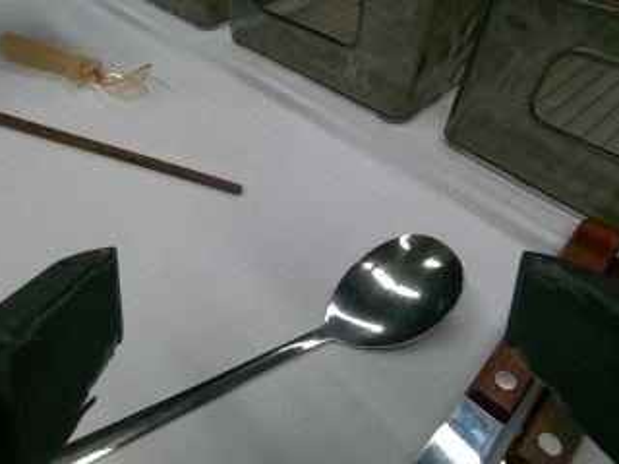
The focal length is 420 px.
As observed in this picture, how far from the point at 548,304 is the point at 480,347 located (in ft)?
0.251

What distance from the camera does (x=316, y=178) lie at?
0.669ft

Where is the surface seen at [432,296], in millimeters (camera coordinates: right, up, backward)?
(41, -22, -146)

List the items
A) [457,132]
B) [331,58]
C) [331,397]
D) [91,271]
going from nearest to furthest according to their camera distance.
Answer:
[91,271] → [331,397] → [457,132] → [331,58]

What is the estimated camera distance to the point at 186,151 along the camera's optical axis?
215mm

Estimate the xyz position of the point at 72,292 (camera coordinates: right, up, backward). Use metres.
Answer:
(-0.038, -0.010, -0.063)

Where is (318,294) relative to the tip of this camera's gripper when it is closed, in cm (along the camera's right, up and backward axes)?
(0.5, -1.7, -4.9)

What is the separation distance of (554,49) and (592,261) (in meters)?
0.080

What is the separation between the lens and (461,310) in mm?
160

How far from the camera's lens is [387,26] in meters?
0.202

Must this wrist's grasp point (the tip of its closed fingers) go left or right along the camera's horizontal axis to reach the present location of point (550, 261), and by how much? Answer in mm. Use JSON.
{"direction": "right", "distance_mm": 46}

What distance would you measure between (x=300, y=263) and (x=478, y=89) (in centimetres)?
11.1

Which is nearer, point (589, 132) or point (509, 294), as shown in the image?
point (509, 294)

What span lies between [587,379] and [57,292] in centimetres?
8.8

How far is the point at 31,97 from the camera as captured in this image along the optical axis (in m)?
0.248

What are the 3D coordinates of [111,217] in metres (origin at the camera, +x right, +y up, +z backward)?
(-0.090, 0.007, -0.184)

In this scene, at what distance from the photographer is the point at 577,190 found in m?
0.185

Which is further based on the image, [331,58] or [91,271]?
[331,58]

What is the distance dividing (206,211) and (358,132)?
0.094 metres

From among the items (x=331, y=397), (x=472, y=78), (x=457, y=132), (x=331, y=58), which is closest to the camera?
(x=331, y=397)

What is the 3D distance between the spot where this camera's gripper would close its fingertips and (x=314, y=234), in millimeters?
69

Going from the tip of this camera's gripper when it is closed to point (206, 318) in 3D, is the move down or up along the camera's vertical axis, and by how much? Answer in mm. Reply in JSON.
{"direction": "down", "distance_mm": 25}

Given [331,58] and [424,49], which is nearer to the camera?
[424,49]

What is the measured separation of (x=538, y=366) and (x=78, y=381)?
8.4 centimetres

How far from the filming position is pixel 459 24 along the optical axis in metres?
0.214

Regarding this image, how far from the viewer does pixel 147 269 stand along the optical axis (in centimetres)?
16.6

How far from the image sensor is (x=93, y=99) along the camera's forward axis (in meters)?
0.247
